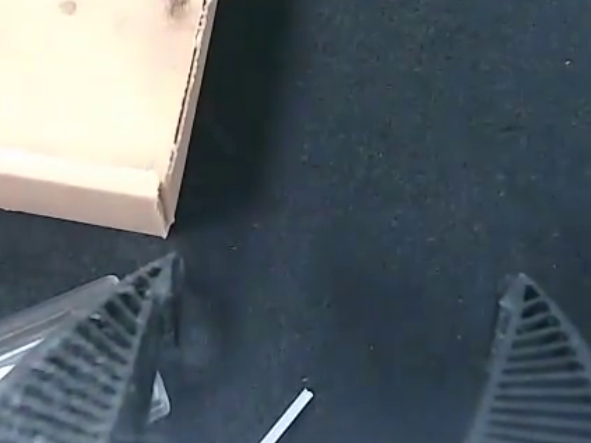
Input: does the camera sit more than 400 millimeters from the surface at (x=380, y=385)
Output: no
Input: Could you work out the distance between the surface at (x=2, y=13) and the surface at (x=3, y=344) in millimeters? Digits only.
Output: 113
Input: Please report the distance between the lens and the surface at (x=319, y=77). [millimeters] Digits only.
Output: 217
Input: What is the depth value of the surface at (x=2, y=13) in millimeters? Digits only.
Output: 210
